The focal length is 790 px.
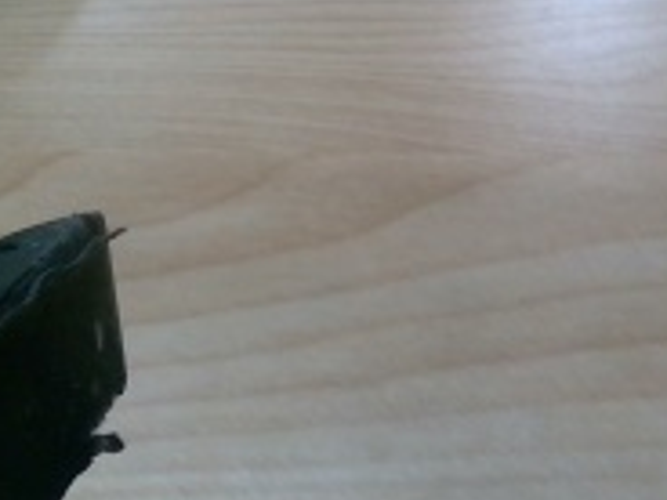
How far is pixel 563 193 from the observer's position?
15.3 cm

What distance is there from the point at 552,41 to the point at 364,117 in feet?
0.162

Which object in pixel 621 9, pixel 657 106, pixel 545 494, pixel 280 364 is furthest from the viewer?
pixel 621 9

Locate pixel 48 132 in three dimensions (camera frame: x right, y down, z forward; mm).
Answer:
(-63, -27, 187)

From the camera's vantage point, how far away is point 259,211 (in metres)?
0.163

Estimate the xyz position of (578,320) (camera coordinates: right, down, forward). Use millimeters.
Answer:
(43, 13, 136)

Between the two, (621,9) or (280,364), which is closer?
(280,364)

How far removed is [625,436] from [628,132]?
67 millimetres

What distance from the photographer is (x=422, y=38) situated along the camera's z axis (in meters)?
0.187

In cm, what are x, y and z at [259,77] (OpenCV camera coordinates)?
(-1.7, -4.1, 18.7)

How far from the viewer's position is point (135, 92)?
191 millimetres

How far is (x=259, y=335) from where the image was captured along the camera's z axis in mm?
146

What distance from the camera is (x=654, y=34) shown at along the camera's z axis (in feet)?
0.576

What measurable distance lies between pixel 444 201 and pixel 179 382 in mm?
60

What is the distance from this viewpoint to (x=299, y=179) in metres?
0.166

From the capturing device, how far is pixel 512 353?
0.134 metres

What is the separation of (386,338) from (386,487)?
2.6 cm

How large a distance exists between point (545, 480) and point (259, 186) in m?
0.082

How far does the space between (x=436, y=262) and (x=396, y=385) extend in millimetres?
26

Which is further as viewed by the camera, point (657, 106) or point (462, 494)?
point (657, 106)

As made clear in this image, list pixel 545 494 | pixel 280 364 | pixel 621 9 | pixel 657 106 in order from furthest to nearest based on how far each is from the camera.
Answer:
pixel 621 9 > pixel 657 106 > pixel 280 364 > pixel 545 494

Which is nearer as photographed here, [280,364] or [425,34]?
[280,364]

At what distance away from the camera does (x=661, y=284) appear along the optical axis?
0.449 ft
